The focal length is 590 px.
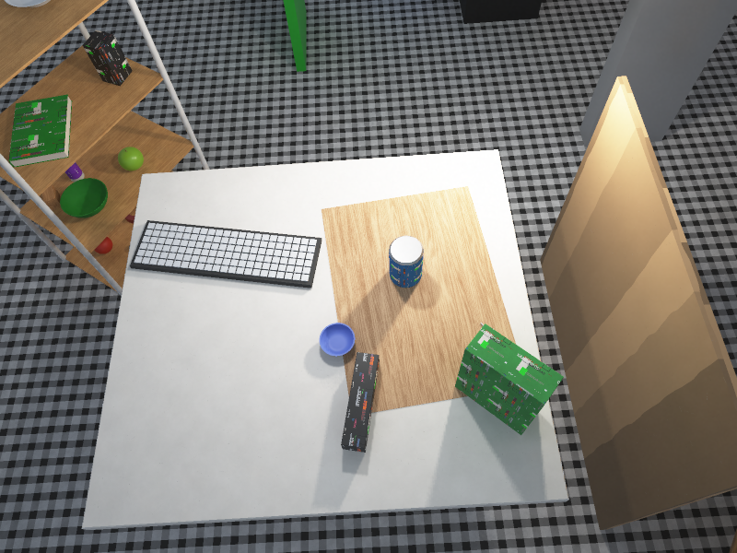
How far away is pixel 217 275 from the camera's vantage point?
4.412 ft

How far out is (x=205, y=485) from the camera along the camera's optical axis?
113.7cm

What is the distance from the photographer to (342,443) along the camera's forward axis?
112.4 centimetres

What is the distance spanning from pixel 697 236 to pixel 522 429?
1.342 metres

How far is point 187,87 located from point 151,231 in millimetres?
1345

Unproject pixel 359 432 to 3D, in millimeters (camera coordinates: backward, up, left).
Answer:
(-1132, -302, 17)

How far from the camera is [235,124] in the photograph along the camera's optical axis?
7.887 ft

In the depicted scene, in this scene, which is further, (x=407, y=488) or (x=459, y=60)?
(x=459, y=60)

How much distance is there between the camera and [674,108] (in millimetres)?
2106

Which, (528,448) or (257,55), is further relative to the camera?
(257,55)

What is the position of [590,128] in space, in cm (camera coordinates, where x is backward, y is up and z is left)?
(-219.4, 55.4, -83.0)

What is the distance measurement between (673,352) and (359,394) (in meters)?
0.621

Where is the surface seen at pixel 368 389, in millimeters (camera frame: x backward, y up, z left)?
(-1173, -226, -1)

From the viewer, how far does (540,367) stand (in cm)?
100.1

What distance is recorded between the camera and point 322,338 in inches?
49.45

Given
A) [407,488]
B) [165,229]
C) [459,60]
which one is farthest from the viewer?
[459,60]

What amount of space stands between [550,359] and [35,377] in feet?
5.477

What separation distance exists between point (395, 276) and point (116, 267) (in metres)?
1.252

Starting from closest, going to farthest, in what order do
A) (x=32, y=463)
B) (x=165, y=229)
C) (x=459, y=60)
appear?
(x=165, y=229), (x=32, y=463), (x=459, y=60)

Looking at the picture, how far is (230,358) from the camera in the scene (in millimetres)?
1259

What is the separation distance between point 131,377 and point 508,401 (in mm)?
782

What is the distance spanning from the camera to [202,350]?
4.172 feet

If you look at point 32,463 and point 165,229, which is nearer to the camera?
point 165,229
